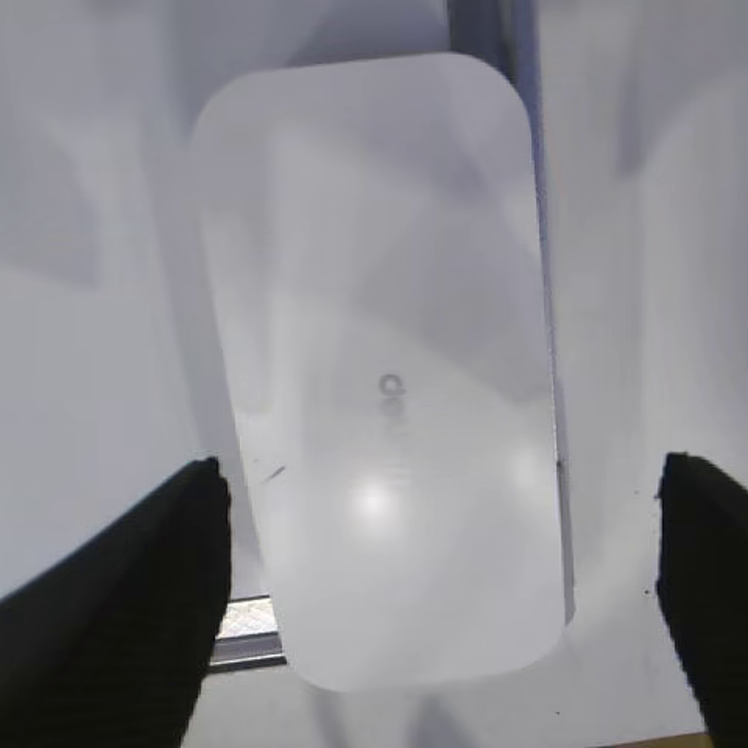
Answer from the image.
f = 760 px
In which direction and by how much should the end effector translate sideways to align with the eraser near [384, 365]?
left: 0.01 metres
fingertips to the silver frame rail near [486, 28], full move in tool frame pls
right: 0.01 metres, up: 0.07 metres, forward: 0.08 metres
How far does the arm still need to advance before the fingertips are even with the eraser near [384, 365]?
0.04 metres
